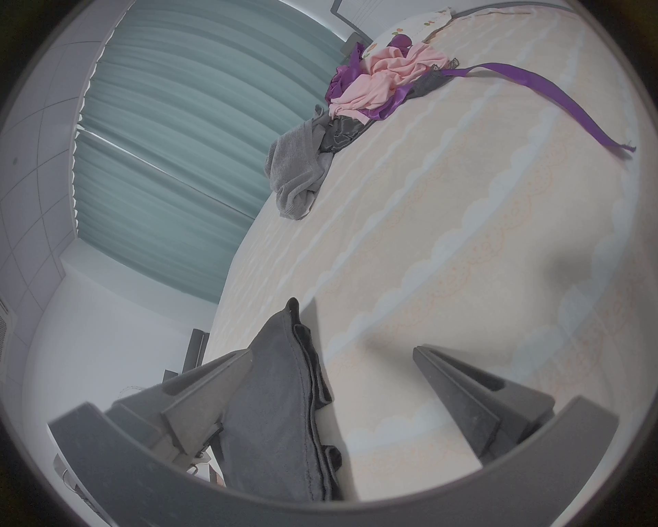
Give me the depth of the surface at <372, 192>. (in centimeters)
Maybe 19.2 cm.
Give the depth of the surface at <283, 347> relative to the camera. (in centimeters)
Roughly 17.6 cm.
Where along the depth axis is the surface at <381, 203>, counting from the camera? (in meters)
The surface at <381, 203> sits about 0.170 m away.
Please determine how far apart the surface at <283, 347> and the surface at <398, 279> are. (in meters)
0.136 m
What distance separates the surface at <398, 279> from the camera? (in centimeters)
Its depth is about 12.3 cm.
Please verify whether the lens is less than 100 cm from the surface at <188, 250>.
no
